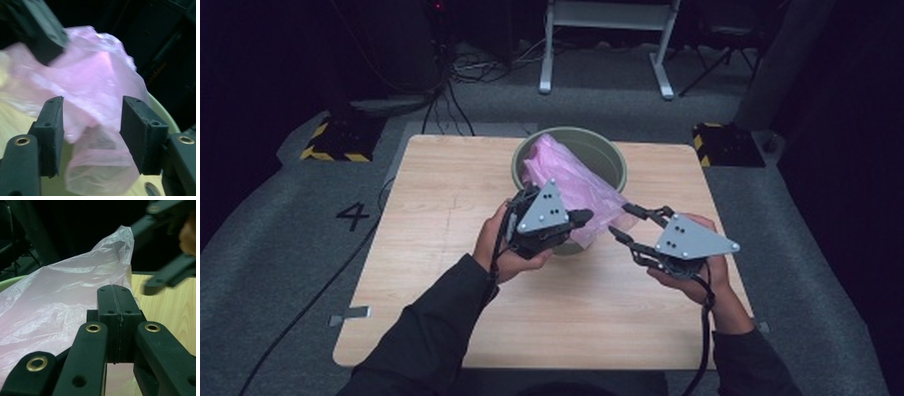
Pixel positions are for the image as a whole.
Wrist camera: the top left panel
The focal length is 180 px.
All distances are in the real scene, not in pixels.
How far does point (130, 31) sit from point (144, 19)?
14.8cm

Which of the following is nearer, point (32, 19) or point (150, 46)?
point (32, 19)

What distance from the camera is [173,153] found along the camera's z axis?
6.6 cm

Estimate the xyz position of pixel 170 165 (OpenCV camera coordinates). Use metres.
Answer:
(0.027, 0.026, 0.070)

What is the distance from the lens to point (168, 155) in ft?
0.232

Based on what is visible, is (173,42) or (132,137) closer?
(132,137)

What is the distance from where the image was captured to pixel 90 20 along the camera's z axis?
1460 mm

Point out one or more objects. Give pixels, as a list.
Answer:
- bag (97, 86)

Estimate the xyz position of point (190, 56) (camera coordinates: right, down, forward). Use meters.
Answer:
(0.869, -0.391, 1.783)

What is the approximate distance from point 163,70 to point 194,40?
39.8cm

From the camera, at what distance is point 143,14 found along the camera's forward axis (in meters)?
1.533

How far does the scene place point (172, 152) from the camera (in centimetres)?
6.6

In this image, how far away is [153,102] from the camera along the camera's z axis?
34.4 cm

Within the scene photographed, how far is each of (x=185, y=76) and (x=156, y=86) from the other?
33.3cm

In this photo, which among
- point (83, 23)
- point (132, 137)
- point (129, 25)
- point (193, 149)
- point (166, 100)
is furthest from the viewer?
point (166, 100)

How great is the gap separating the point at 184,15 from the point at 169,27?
9.22 inches

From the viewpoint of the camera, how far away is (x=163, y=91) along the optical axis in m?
1.889

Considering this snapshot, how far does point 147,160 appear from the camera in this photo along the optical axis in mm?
77
